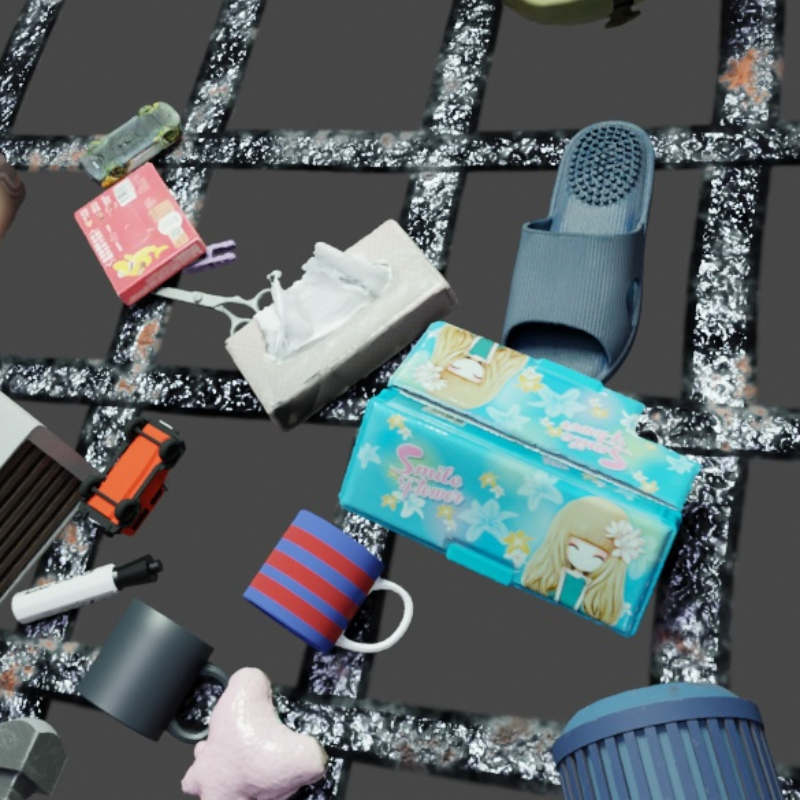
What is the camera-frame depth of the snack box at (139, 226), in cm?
115.9
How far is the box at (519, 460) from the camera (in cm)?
88.3
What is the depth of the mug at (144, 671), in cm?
92.4
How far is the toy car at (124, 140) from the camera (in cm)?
121.7
